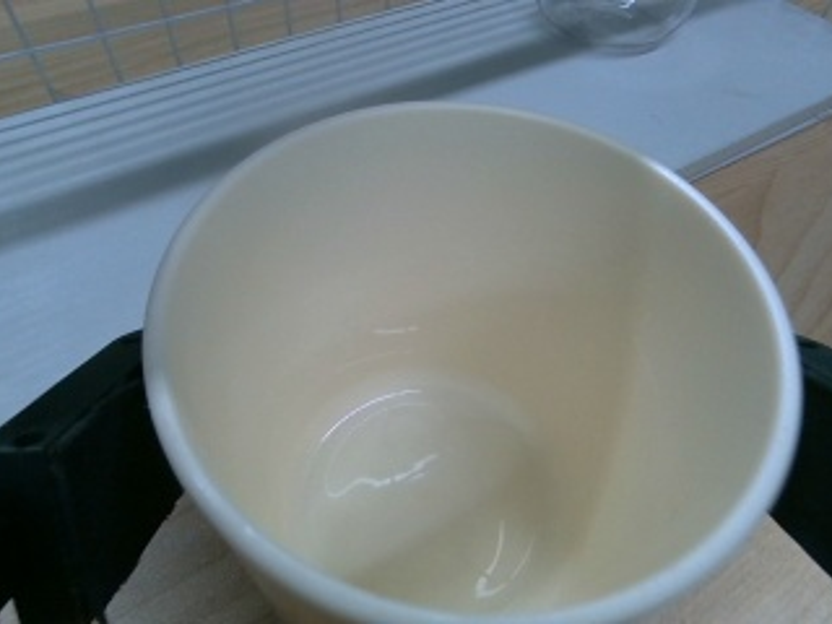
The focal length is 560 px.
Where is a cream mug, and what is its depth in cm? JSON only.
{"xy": [471, 365], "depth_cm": 12.8}
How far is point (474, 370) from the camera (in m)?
0.129
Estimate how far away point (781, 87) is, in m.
0.237
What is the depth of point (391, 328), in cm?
12.0
